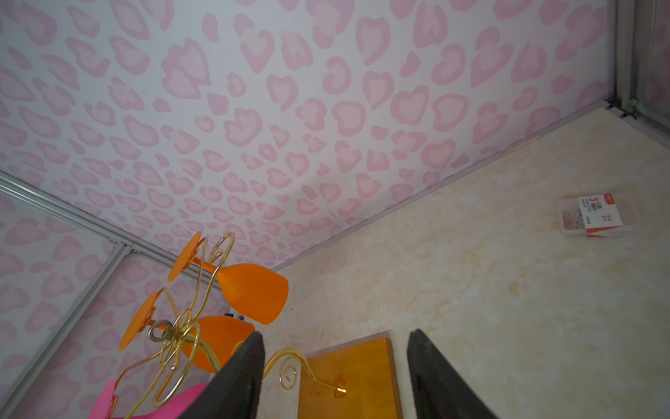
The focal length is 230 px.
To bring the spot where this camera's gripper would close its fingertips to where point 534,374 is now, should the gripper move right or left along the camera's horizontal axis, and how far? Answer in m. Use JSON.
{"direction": "right", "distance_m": 0.253}

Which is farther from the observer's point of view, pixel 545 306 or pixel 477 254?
pixel 477 254

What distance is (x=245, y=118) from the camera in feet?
1.616

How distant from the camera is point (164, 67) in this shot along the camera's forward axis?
1.436 feet

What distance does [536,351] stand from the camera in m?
0.300

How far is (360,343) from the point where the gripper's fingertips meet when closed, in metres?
0.424

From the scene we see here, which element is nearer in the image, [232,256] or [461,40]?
[461,40]

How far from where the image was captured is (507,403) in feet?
0.961

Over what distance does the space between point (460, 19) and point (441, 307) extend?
435 mm

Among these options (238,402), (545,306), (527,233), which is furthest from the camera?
(527,233)

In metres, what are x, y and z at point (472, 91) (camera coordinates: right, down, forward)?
(0.257, -0.206, 0.431)

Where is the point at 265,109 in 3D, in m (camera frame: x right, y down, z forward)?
(-0.137, -0.194, 0.478)

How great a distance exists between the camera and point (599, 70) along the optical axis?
1.305 feet

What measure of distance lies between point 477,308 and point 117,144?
81.1 cm

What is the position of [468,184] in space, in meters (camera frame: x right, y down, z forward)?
(0.286, -0.052, 0.494)

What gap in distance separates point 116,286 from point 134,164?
388 mm

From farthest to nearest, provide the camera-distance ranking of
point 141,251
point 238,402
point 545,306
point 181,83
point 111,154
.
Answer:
point 141,251 > point 111,154 > point 181,83 > point 545,306 > point 238,402

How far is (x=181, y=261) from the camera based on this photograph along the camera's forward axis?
33.7 centimetres

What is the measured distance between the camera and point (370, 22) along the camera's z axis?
0.372 meters

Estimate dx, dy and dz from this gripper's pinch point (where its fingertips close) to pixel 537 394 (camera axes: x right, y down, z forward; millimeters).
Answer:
(247, 156, 186)

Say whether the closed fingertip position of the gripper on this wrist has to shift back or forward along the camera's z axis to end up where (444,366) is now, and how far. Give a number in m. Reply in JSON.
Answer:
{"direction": "back", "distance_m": 0.021}

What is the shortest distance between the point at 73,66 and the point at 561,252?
34.76 inches

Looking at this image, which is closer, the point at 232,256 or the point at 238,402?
the point at 238,402

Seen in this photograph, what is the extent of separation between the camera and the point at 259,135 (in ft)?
1.701

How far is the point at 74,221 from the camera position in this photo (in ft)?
2.242

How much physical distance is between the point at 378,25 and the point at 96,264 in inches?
37.39

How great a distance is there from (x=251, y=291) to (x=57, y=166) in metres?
0.657
